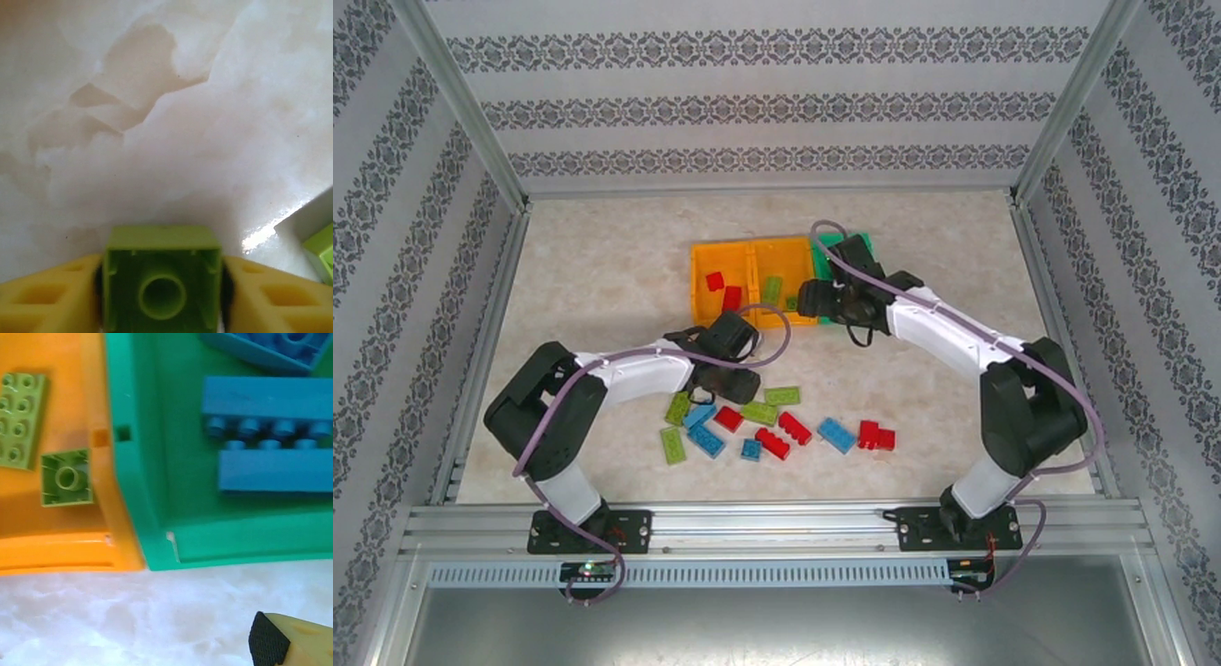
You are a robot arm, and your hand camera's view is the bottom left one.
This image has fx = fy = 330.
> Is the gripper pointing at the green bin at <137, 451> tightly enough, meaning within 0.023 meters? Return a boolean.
False
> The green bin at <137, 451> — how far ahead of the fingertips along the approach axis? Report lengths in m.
0.053 meters
